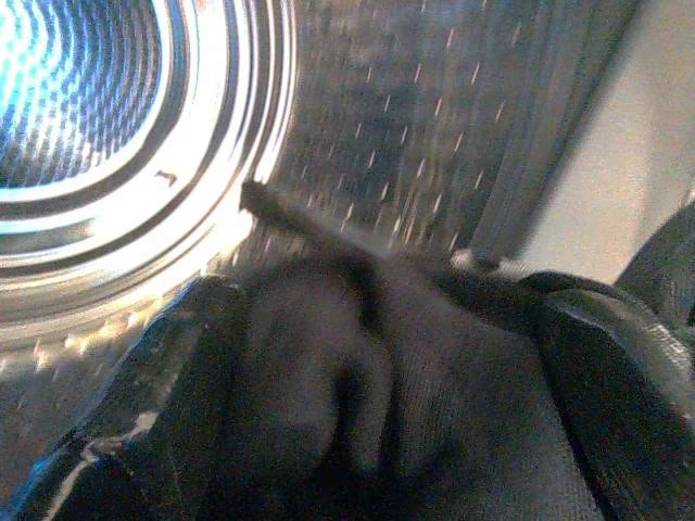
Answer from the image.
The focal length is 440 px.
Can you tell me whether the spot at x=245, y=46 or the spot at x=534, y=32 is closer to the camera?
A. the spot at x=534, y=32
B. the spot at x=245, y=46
A
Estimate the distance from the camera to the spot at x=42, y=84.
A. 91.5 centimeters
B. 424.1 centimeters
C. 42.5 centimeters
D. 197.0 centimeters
C
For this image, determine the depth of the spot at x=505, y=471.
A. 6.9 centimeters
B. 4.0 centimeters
A
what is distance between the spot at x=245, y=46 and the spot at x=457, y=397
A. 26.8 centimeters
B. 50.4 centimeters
B
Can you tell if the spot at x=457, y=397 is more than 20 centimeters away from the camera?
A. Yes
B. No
B
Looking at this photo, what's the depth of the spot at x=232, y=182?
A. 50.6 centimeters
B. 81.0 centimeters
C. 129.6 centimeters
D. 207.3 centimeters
A
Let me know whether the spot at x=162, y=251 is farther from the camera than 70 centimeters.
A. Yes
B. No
B
